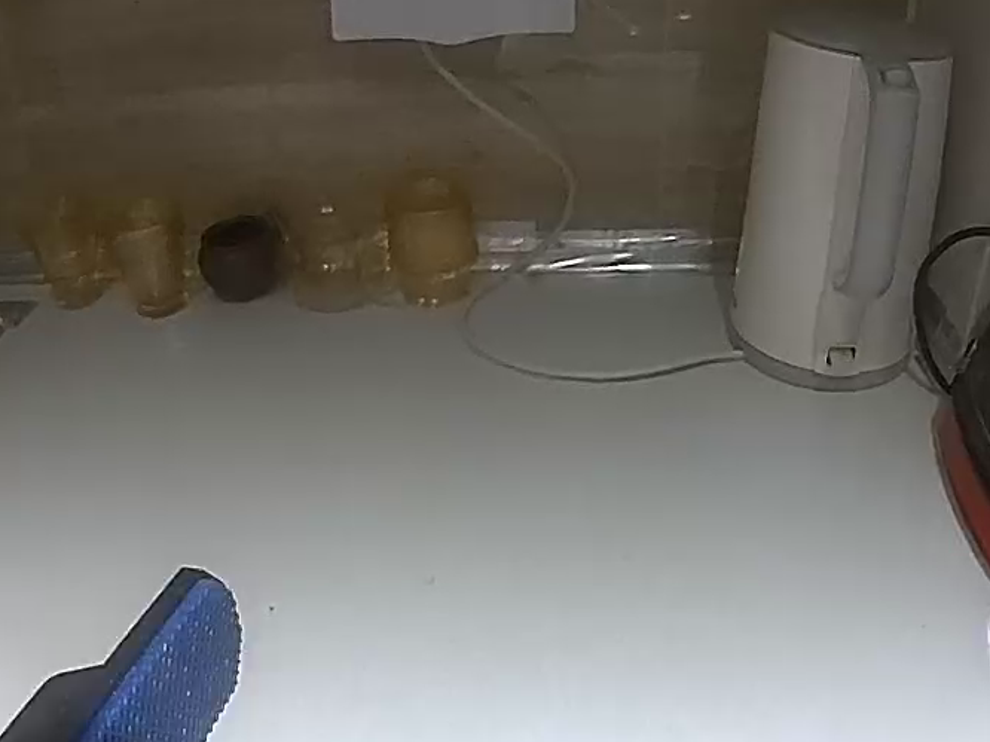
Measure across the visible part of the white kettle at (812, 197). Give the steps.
Physical size ≈ 13.1 cm
Opposite edges: (748, 188), (932, 215)
Size in pixels = √((932 − 748)² + (215 − 188)²) = 186 px
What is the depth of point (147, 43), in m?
0.682
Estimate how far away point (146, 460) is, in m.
0.566
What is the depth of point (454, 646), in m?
0.451
